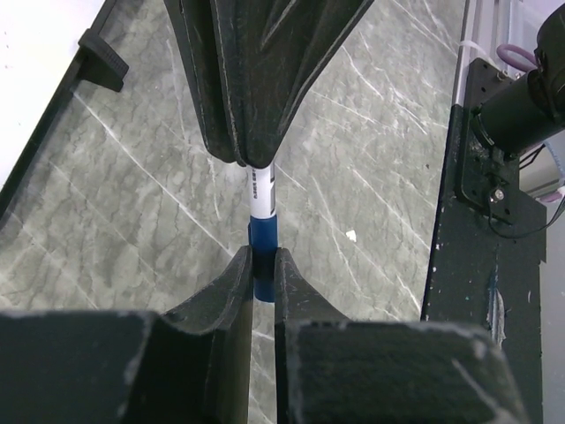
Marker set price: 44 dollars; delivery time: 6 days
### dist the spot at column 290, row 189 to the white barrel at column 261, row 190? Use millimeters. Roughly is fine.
Roughly 123 mm.

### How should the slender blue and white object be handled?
It should be gripped gently but firmly along its length so that it does not slip or bend.

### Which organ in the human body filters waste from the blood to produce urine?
The kidney

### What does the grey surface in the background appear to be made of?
Marble or a marble-patterned material

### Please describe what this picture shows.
A black gripper holds the blue end of a slender blue and white object while black finger-like parts above hold its white end, over a grey marbled surface.

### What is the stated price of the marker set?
44 dollars

